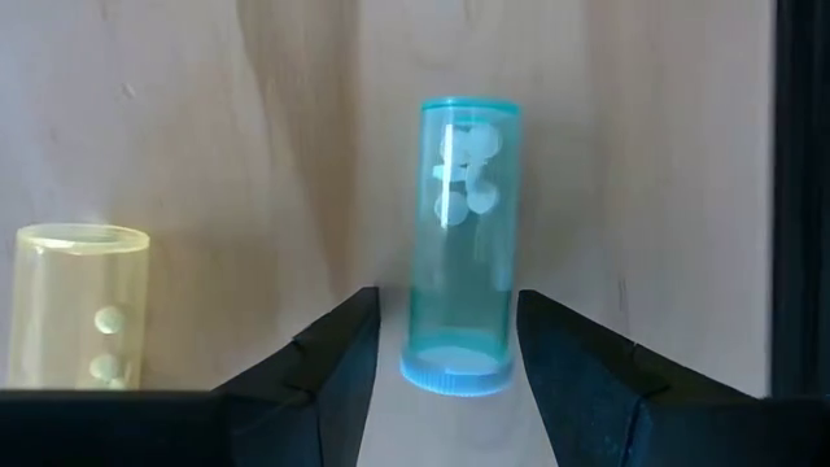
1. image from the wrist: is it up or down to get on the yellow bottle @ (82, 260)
up
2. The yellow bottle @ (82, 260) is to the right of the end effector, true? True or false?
false
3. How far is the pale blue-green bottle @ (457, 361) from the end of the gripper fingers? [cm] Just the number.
1.6
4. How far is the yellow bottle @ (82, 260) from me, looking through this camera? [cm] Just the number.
10.1
